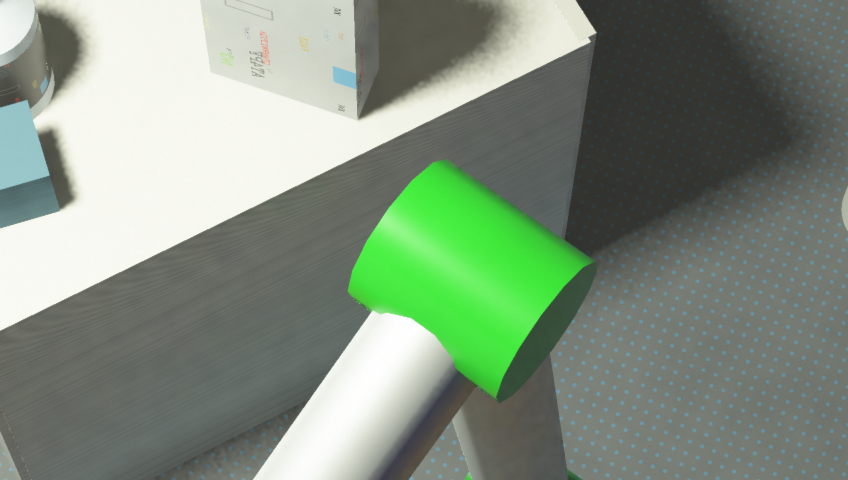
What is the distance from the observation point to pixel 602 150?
194.4 cm

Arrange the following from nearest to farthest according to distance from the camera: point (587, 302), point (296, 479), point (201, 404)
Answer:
point (296, 479), point (201, 404), point (587, 302)

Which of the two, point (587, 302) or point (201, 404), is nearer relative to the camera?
point (201, 404)

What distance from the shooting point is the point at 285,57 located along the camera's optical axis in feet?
4.90

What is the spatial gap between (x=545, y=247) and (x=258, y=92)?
18.98 inches

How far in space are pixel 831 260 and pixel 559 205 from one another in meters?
0.25

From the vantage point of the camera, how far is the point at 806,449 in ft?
6.07

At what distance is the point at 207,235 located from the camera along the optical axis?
59.75 inches

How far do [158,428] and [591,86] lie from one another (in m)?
0.45

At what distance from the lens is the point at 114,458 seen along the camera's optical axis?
176.1cm

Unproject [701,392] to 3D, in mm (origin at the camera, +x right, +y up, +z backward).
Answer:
(203, -112, -1867)

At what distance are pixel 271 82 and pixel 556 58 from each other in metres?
0.17

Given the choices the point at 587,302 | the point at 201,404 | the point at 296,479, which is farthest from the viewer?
the point at 587,302

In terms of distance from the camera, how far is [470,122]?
5.164 ft

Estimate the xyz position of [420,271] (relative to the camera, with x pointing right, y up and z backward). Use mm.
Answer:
(-2, -14, -1093)

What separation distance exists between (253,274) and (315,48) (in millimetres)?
195

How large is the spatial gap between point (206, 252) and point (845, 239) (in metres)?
0.59

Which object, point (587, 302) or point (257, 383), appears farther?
point (587, 302)

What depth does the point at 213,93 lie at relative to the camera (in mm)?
1545

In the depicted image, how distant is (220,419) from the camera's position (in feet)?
5.92

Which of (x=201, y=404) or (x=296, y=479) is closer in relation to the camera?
(x=296, y=479)

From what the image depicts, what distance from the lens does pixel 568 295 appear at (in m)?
1.11

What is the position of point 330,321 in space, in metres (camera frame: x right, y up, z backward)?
(-0.064, -0.056, -1.747)
